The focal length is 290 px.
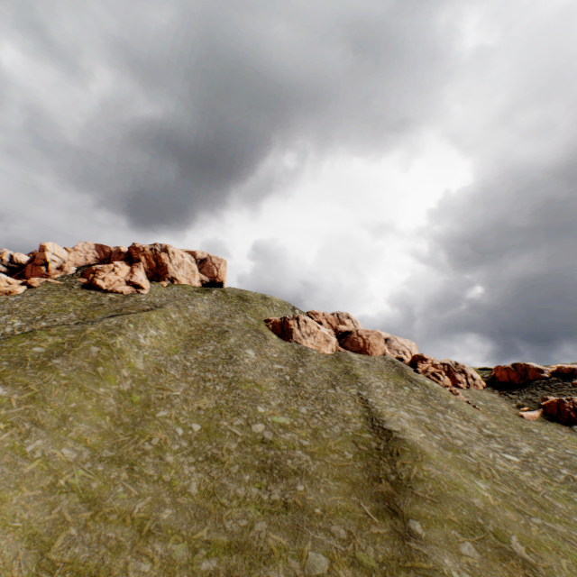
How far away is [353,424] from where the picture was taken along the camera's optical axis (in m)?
29.5

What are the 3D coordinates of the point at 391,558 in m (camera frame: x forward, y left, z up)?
(15.31, -5.48, -14.33)

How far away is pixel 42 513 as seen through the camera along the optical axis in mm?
14977

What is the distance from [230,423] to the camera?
89.9 ft

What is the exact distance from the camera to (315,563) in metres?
15.0

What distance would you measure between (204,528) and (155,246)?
6851cm

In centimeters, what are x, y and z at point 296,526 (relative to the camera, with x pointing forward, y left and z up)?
(1719, -46, -1415)

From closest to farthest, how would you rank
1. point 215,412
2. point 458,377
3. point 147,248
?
1. point 215,412
2. point 458,377
3. point 147,248

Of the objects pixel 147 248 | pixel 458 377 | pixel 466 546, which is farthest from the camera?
pixel 147 248

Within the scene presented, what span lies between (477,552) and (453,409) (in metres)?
23.4

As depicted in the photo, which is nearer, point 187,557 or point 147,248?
point 187,557

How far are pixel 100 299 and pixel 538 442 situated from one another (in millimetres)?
71467

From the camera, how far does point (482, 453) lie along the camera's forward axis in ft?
90.5

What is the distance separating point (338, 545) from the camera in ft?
52.4

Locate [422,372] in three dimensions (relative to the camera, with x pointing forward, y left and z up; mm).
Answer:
(48625, -22565, -14208)

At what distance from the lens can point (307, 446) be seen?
82.8 feet

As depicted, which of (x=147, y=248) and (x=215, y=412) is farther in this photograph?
(x=147, y=248)

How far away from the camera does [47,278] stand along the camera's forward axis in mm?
63031

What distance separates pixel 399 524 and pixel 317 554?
18.1ft

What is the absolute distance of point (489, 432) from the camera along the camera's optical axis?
3300cm

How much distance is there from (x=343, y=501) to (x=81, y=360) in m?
26.6

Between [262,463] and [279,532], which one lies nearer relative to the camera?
[279,532]

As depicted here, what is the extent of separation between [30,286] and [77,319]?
19785 mm
